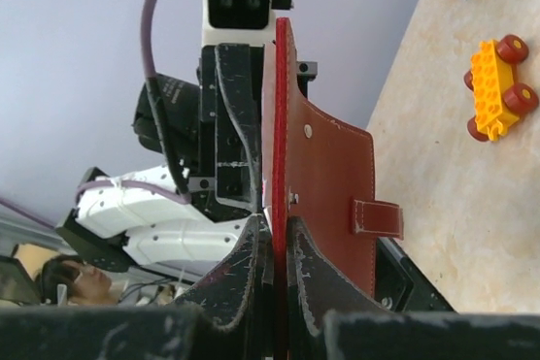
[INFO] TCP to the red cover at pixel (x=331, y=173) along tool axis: 3.9 centimetres.
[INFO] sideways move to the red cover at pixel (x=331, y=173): Right 2.2 centimetres.
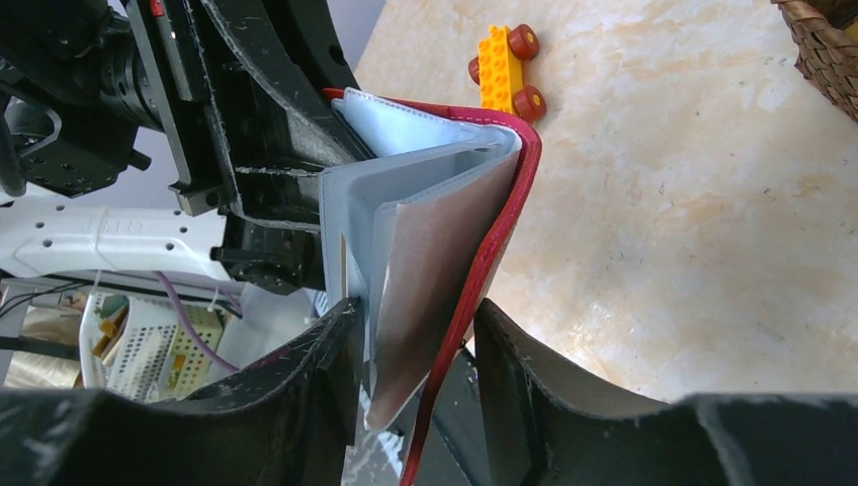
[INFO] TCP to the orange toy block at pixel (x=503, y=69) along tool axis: 26.7 centimetres.
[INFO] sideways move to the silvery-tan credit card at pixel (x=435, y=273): Right 0.6 centimetres.
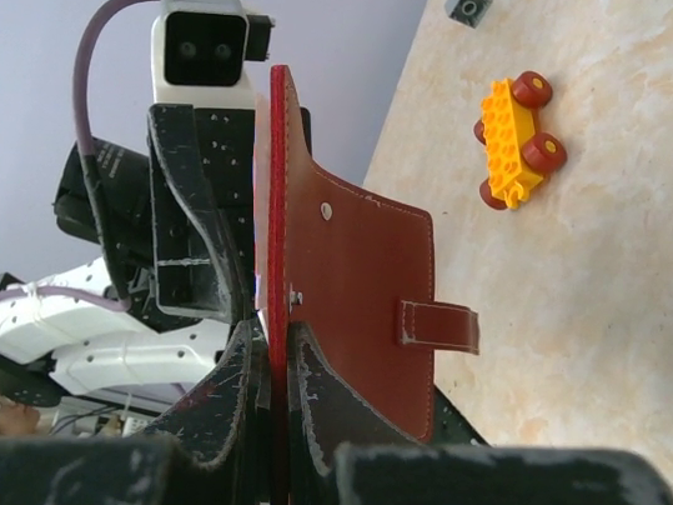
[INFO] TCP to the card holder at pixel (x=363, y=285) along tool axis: 3.4 centimetres.
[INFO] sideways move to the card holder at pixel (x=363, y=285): Right 2.9 centimetres.
